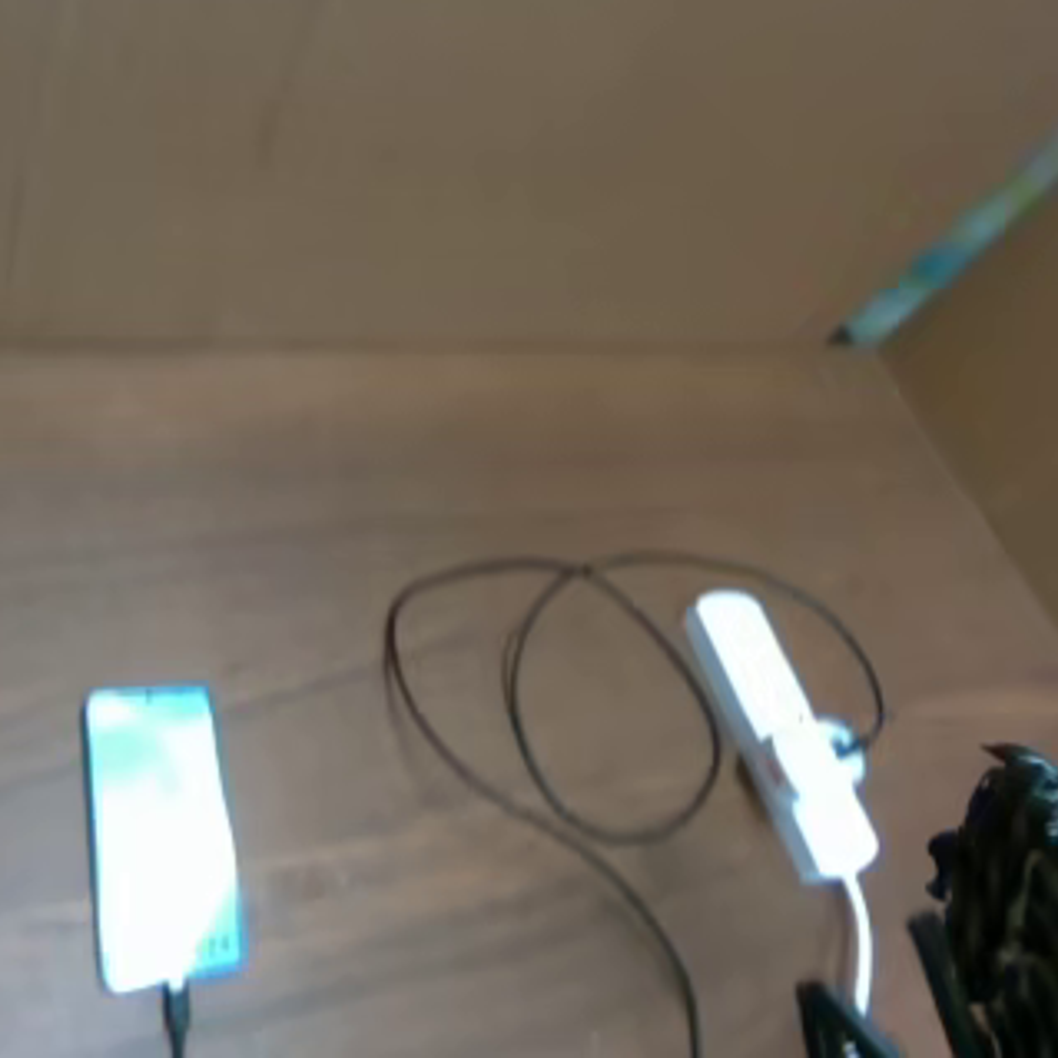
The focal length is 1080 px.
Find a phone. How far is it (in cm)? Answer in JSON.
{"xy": [157, 797], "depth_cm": 60.3}
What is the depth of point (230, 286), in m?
0.760
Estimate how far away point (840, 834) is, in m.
0.728
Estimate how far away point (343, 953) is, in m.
0.597
